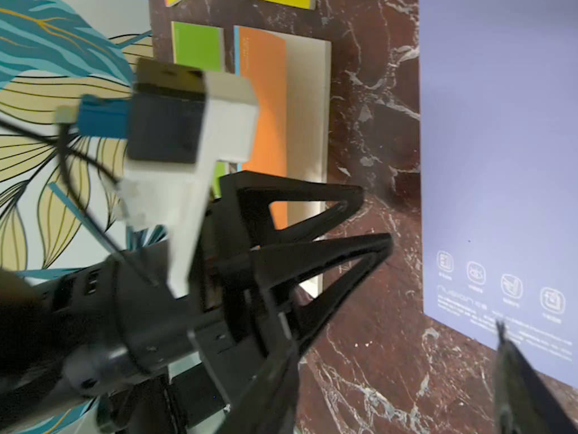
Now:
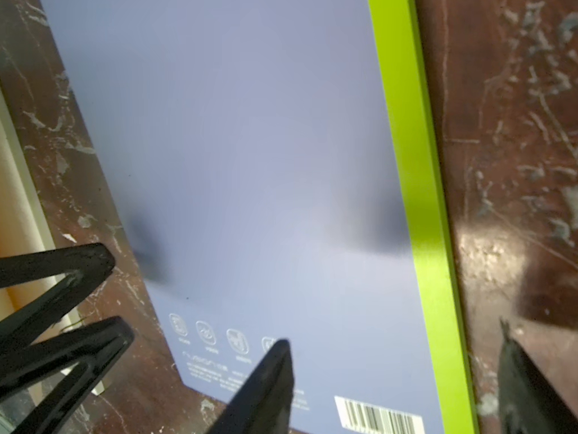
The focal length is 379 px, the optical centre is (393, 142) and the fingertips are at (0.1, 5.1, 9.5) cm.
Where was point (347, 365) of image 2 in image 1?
out of view
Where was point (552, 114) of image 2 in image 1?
out of view
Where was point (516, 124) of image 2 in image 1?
out of view
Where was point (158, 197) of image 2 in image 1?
[465, 162]
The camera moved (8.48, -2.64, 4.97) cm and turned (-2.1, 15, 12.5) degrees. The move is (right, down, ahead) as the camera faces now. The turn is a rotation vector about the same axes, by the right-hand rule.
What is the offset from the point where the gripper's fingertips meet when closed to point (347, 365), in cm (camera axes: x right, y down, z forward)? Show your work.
Match in image 1: out of view, so can't triangulate
Depth by eye ~ 14.2 cm
Right of the camera ~ -1.7 cm
Down from the camera ~ 7.8 cm
From the fingertips = (right, down, depth) - fingertips = (-1.7, 7.8, 14.2) - (0.1, 5.1, 9.5) = (-1.8, 2.7, 4.7) cm
Between the fingers? no
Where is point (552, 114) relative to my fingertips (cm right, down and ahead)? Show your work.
Match in image 1: out of view, so can't triangulate
Depth by eye ~ 8.7 cm
Right of the camera = (x - centre x) * depth / focal length = (552 - 393) * 8.7 / 379 = 3.6 cm
Down from the camera = (y - centre y) * depth / focal length = (114 - 142) * 8.7 / 379 = -0.6 cm
From the fingertips = (right, down, depth) - fingertips = (3.6, -0.6, 8.7) - (0.1, 5.1, 9.5) = (3.5, -5.7, -0.8) cm
Between the fingers? no
